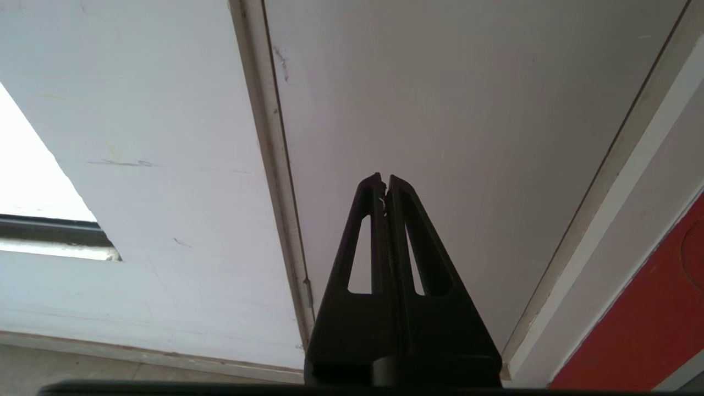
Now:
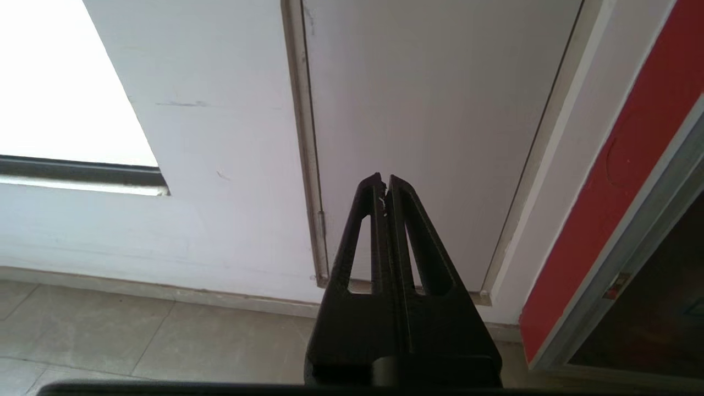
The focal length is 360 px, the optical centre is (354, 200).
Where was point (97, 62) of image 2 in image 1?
[12, 105]
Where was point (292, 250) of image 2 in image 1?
[273, 319]
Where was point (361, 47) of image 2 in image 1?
[351, 97]
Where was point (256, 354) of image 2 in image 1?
out of view
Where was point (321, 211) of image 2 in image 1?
[306, 279]
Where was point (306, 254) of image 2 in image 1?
[289, 324]
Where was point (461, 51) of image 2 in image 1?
[488, 104]
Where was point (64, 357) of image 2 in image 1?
out of view
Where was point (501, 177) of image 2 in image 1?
[531, 249]
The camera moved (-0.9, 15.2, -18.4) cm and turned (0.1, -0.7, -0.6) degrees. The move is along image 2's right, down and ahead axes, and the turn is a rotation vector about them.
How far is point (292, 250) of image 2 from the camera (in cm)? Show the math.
In image 1: (273, 319)
Lens distortion: small
With the camera's turn undone = (273, 319) rotated by (-0.1, 0.7, 0.6) degrees = (276, 319)
Disparity in y = 319 - 250 = 69 px
Pixels from centre = 319 - 200 = 119 px
Depth = (focal length * move down - pixels from centre * move ahead) / disparity = (360 * 15.2 - 119 * (-18.4)) / 69 = (5472 - (-2189.6)) / 69 = 7661.6 / 69 = 111.0 cm
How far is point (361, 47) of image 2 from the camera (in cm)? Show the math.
In image 1: (351, 97)
Lens distortion: small
With the camera's turn undone = (351, 97) rotated by (-0.1, 0.7, 0.6) degrees = (356, 98)
Disparity in y = 98 - 47 = 51 px
Pixels from centre = 98 - 200 = -102 px
Depth = (focal length * move down - pixels from centre * move ahead) / disparity = (360 * 15.2 - (-102) * (-18.4)) / 51 = (5472 - 1876.8) / 51 = 3595.2 / 51 = 70.5 cm
